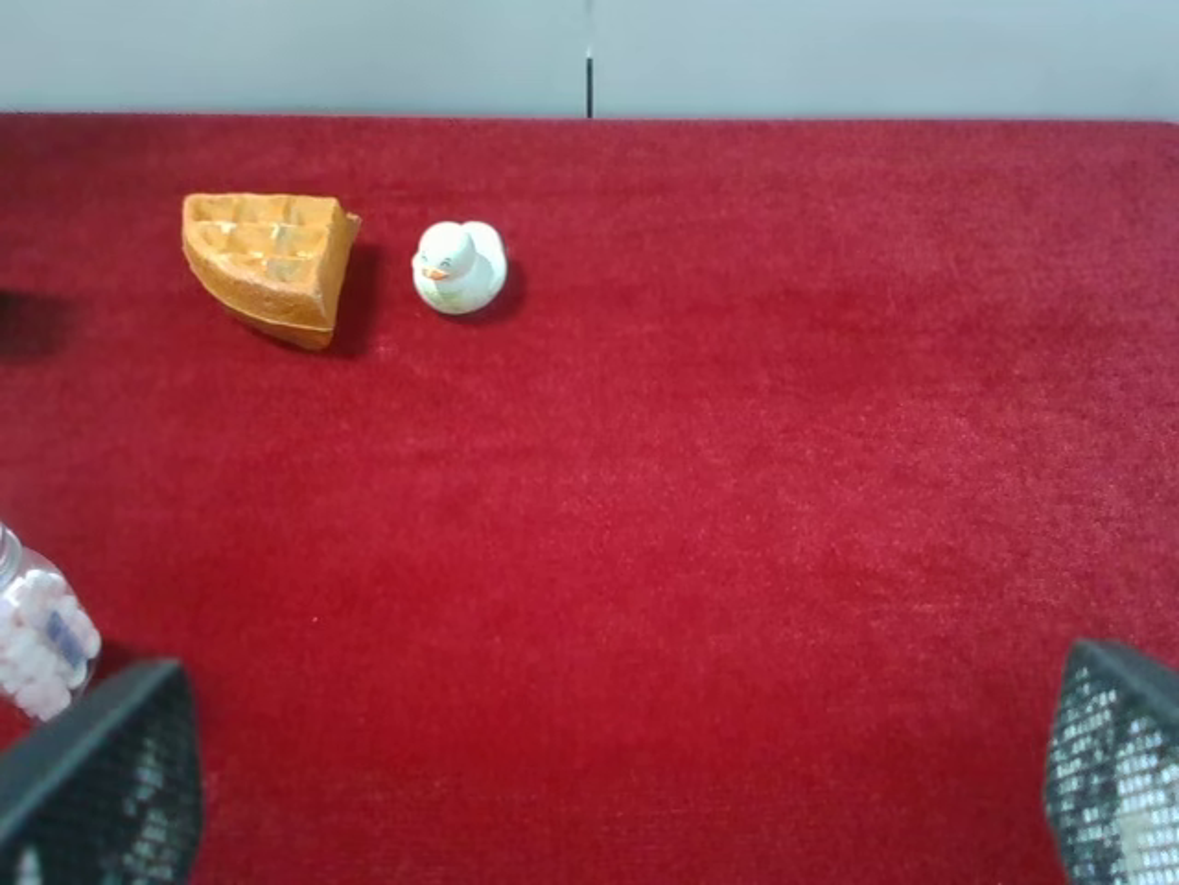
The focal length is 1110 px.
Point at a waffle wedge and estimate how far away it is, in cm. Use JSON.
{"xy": [268, 253], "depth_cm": 52.1}
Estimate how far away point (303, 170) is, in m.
0.62
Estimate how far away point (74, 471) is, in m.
0.48
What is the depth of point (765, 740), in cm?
39.9
